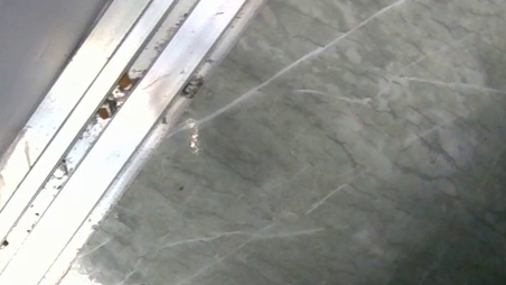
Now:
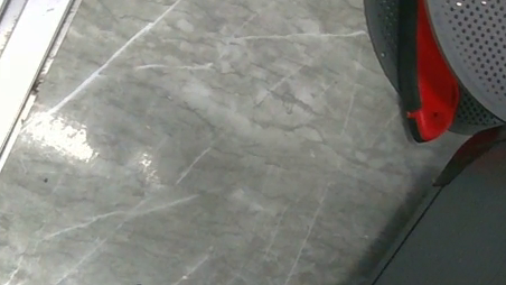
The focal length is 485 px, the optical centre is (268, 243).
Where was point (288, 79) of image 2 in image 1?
[440, 127]
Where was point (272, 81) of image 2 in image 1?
[424, 127]
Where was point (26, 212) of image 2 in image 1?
[155, 217]
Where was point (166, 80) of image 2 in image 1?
[321, 108]
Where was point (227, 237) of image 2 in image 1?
[341, 275]
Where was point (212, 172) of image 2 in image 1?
[343, 208]
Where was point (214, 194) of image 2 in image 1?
[339, 231]
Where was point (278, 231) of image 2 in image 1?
[390, 278]
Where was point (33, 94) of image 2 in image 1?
[181, 96]
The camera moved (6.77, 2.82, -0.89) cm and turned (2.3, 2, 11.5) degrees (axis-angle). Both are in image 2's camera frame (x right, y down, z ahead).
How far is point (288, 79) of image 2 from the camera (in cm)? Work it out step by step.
In image 1: (440, 127)
Lens distortion: small
Corrected for the turn = (440, 127) rotated by (-2.3, -2, -11.5) degrees = (396, 119)
Parallax in x = 396 − 288 = 108 px
Pixels from centre = 396 − 268 = 128 px
Depth = (focal length × move right − pixels from centre × move ahead) / parallax = (485 × 6.77 − 128 × (-0.89)) / 108 = (3283.45 − (-113.92)) / 108 = 3397.37 / 108 = 31.5 cm
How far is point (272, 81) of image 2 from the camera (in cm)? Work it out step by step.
In image 1: (424, 127)
Lens distortion: small
Corrected for the turn = (424, 127) rotated by (-2.3, -2, -11.5) degrees = (380, 122)
Parallax in x = 380 − 272 = 108 px
Pixels from centre = 380 − 268 = 112 px
Depth = (focal length × move right − pixels from centre × move ahead) / parallax = (485 × 6.77 − 112 × (-0.89)) / 108 = (3283.45 − (-99.68)) / 108 = 3383.13 / 108 = 31.3 cm
